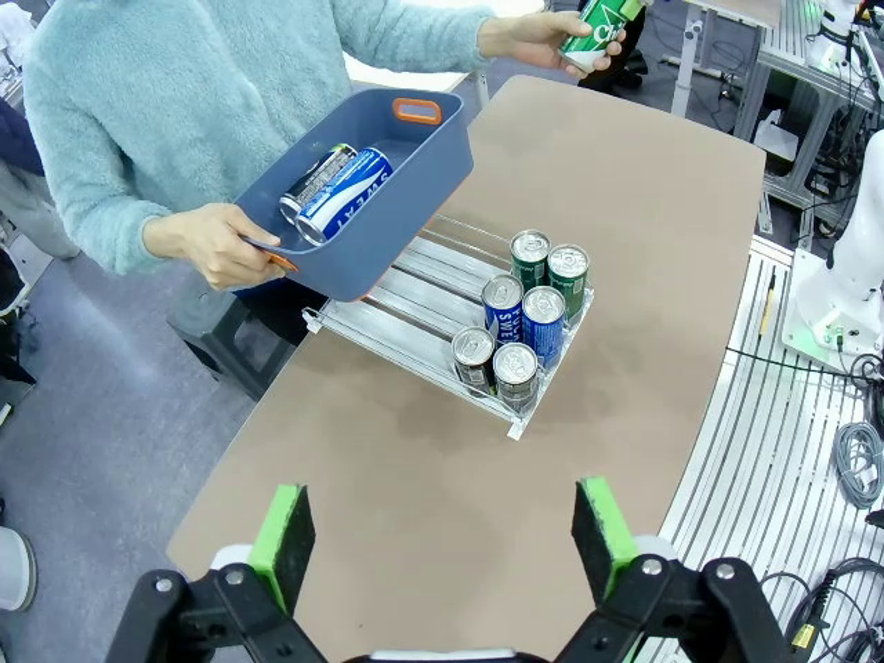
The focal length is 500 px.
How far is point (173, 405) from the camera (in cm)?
178.4
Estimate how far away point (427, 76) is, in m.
1.095
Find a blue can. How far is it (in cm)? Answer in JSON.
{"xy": [361, 178], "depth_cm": 56.7}
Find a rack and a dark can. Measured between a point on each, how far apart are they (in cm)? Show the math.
Rack: pixel (424, 300), depth: about 77.1 cm
Dark can: pixel (471, 344), depth: about 58.8 cm
Difference across the image: about 9.0 cm
Depth difference = 77.1 - 58.8 = 18.3 cm
Distance = sqrt(difference across the image^2 + depth difference^2) = sqrt(9.0^2 + 18.3^2) = 20.4 cm
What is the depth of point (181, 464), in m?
1.657
